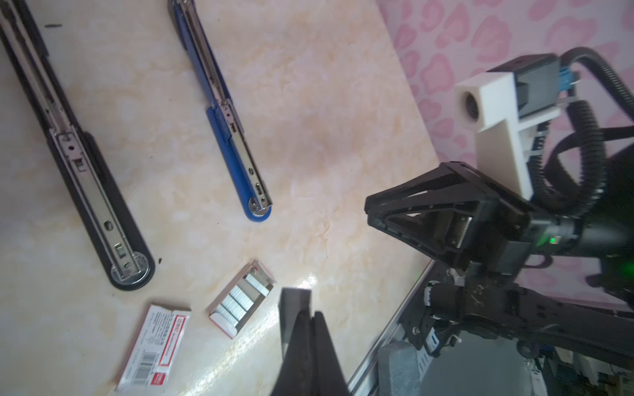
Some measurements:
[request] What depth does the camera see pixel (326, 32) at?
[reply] 43.9 cm
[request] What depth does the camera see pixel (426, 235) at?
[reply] 19.6 cm
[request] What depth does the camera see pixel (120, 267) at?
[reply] 19.6 cm
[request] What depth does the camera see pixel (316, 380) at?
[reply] 6.0 cm
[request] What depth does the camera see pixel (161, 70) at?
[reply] 26.9 cm
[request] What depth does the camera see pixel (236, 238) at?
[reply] 28.4 cm
